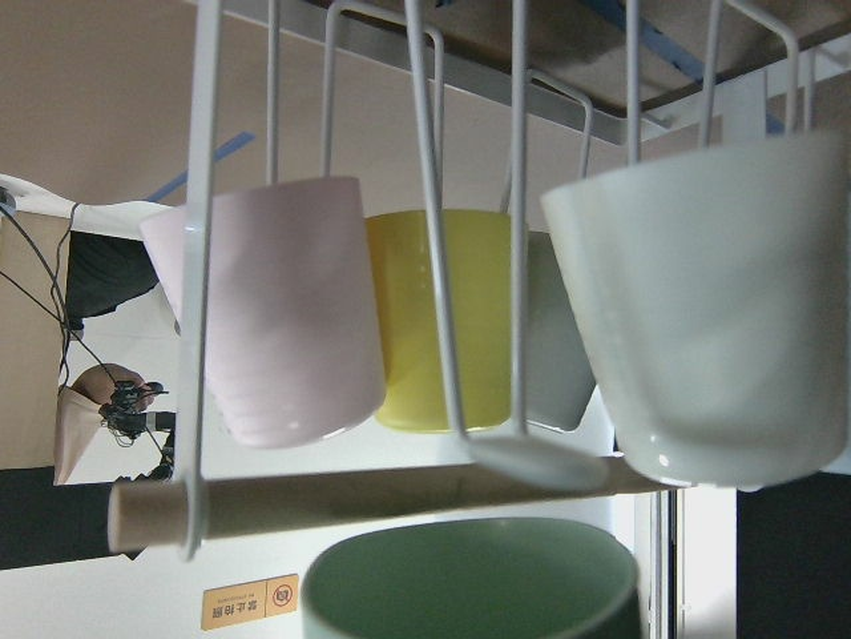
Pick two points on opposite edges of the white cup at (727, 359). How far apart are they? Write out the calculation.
Physical size ≈ 8.1 cm
Edge pixels: (689, 152), (751, 487)
Size in pixels = √((751 − 689)² + (487 − 152)²) = 341 px
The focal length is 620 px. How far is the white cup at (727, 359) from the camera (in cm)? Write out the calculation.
Distance from the camera = focal length × physical size / size in pixels = 620 × 8.1 / 341 = 14.7 cm
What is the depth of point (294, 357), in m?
0.184
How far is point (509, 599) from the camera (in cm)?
17.3
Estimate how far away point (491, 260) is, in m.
0.222
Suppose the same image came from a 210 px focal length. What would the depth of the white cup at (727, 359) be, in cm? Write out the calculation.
Distance from the camera = focal length × physical size / size in pixels = 210 × 8.1 / 341 = 5.0 cm
